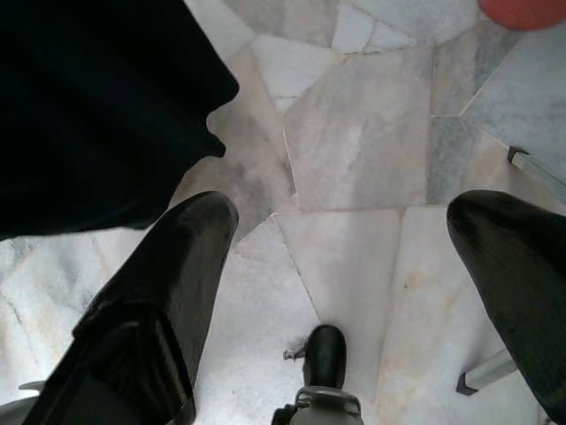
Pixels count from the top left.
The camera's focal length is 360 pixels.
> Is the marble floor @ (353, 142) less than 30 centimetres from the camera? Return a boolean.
false
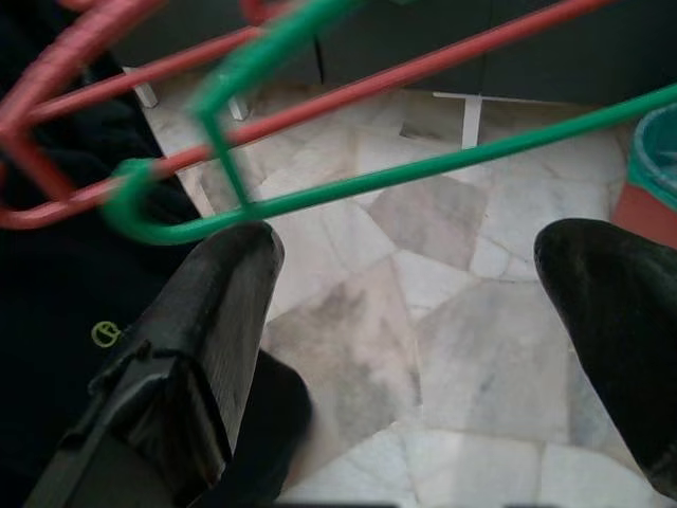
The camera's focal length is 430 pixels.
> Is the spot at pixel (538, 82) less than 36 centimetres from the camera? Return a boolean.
false
